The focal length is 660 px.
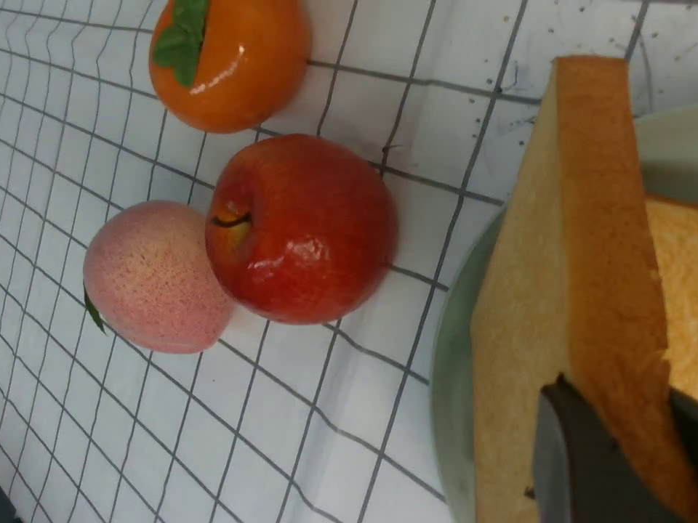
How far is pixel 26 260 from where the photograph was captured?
570 mm

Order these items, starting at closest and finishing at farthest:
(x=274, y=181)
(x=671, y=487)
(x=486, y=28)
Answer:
1. (x=671, y=487)
2. (x=274, y=181)
3. (x=486, y=28)

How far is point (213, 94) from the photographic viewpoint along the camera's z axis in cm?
31.4

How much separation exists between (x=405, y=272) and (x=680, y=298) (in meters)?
0.12

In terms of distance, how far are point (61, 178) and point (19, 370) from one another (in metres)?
0.17

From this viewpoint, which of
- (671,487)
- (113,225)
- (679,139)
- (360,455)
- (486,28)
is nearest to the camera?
(671,487)

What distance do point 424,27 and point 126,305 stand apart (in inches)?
7.53

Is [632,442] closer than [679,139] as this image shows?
Yes

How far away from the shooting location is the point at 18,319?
1.878 feet

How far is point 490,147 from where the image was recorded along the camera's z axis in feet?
0.89

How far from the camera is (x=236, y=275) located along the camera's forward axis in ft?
0.85

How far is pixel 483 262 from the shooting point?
0.24 metres

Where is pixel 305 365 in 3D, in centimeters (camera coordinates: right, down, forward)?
(-2.2, 5.2, 33.2)

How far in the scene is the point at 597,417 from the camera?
8.8 centimetres

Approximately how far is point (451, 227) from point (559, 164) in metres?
0.16

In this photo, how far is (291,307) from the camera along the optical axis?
0.860 feet

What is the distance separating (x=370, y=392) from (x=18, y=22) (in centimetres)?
53.4

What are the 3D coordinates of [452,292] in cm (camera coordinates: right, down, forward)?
(4.0, 1.2, 25.3)

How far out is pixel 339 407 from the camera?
313mm

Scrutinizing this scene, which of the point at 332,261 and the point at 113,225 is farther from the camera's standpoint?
the point at 113,225

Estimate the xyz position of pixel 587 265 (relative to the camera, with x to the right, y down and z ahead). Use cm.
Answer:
(3.8, 0.1, 10.4)
